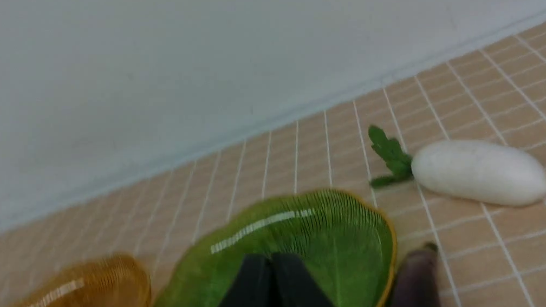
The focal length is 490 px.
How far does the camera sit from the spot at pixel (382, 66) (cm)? Around 59.5 centimeters.
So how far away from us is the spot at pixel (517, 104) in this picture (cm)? I'd estimate 47.6 centimeters.
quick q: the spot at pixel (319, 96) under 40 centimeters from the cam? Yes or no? No.
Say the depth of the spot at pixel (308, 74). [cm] It's roughly 64.4 centimeters from the lens.
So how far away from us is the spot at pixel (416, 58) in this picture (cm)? The depth is 58.1 centimeters.
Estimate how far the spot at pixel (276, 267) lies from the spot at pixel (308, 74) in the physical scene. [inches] ~21.9 inches
